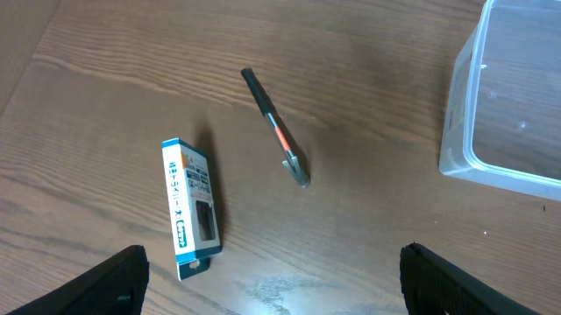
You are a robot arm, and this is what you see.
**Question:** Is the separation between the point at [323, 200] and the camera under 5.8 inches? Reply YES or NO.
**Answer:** NO.

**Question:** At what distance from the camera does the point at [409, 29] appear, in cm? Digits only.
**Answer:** 39.2

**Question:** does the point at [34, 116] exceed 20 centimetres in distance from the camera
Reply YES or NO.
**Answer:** YES.

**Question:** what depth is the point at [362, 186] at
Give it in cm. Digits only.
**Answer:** 35.2

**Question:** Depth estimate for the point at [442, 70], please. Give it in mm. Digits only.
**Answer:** 372

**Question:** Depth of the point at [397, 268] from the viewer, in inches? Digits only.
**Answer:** 12.8

